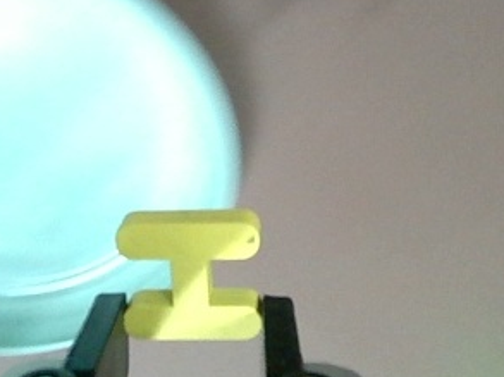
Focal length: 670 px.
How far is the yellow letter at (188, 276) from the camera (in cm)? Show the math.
True size ≈ 3.0 cm
Opposite edges: (187, 211), (190, 340)
Size in the image = √((190 − 187)² + (340 − 211)²) = 129 px
Depth = focal length × true size / size in the image = 670 × 3.0 / 129 = 15.6 cm
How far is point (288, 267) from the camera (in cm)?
33.5
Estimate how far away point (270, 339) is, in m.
0.138
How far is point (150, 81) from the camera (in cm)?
26.9
